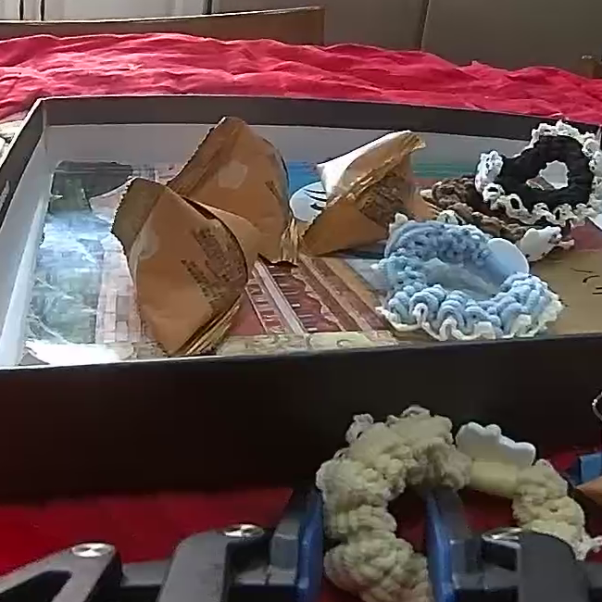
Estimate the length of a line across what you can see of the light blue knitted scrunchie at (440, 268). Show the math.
Physical size ~ 5.7 cm
Opposite edges: (385, 276), (548, 287)
Size in pixels = sqrt((548 - 385)**2 + (287 - 276)**2) = 163 px
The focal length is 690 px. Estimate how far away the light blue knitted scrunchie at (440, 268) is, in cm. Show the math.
Depth = focal length * physical size / size in pixels = 690 * 5.7 / 163 = 24.1 cm
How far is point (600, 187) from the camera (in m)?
0.30
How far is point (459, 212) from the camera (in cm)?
28.4
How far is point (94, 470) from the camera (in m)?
0.16
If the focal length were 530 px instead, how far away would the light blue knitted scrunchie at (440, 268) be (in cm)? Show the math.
Depth = focal length * physical size / size in pixels = 530 * 5.7 / 163 = 18.5 cm
